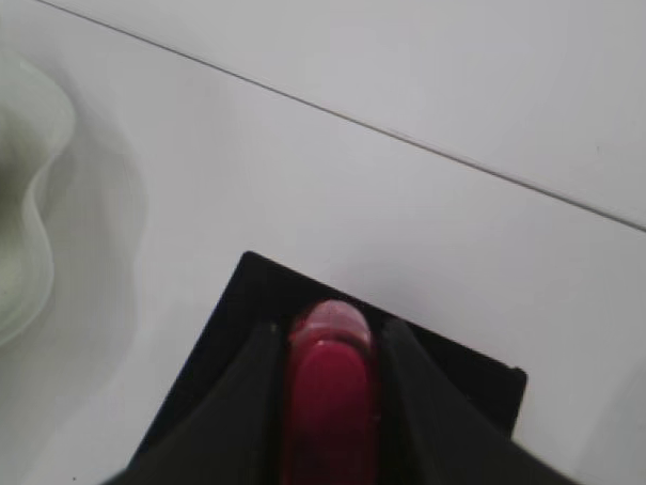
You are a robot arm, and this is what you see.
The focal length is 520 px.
Q1. Which is closer to where the photo was taken from, the point at (128, 332) or the red pencil sharpener @ (330, 418)?
A1. the red pencil sharpener @ (330, 418)

Q2. From the camera, how far is the point at (194, 326)? Round it.
A2. 23 cm

Q3. Given the point at (298, 459) and the point at (376, 45), return the one farther from the camera.
A3. the point at (376, 45)

Q4. Checking: how far is the point at (526, 186) from my camera right now? Round it.
A4. 25 cm

